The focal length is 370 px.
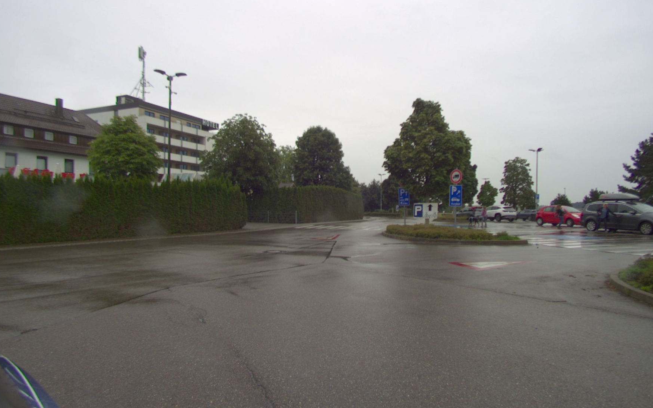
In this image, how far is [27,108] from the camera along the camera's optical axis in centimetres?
3898

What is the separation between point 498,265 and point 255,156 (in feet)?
74.9

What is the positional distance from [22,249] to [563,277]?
18070 mm

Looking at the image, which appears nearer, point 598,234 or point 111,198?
point 111,198

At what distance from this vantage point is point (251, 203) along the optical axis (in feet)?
101

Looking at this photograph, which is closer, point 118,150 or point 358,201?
point 118,150

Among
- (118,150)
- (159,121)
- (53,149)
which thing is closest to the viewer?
(118,150)

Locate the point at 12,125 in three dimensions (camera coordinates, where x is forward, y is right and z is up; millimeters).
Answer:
(34329, -29282, 7110)

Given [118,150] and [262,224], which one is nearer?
[118,150]

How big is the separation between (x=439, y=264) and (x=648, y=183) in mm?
68329

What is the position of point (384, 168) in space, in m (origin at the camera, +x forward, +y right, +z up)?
(19.07, 3.00, 1.76)

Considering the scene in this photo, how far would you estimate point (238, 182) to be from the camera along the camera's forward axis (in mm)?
29181

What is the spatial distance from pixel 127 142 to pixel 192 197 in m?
4.89

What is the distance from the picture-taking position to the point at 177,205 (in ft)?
66.9

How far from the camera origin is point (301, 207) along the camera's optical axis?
96.4ft

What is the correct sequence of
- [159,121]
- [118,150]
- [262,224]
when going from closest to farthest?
[118,150], [262,224], [159,121]

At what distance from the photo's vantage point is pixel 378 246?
47.3 feet

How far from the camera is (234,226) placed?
915 inches

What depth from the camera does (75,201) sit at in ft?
55.6

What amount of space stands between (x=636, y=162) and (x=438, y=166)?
57185mm

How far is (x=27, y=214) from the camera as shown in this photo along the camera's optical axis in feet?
51.5

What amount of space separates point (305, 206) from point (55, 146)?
1097 inches

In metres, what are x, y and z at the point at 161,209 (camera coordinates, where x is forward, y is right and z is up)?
(19.73, -8.81, -0.28)
